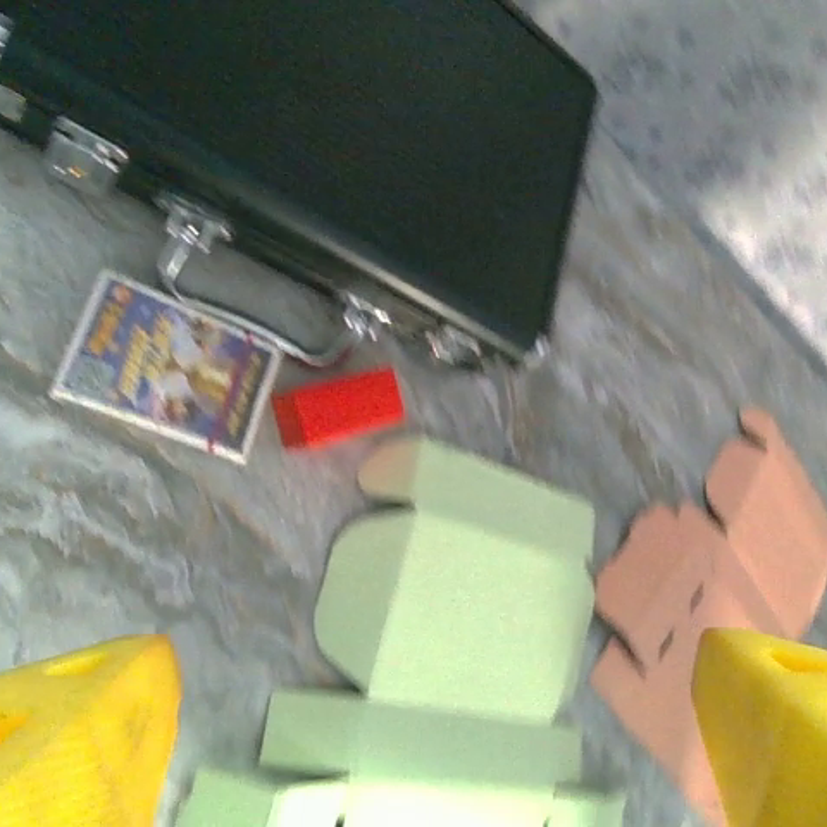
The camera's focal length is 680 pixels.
**Question:** Should I advise someone starting from the small picture card at (166, 366) to search to the right in the image for the red block at (338, 407)?
**Answer:** Yes

**Question:** Would a hand coming straight in from the right edge of the frame pass the red block at (338, 407)'s horizontal position before reaching the small picture card at (166, 366)'s?
**Answer:** Yes

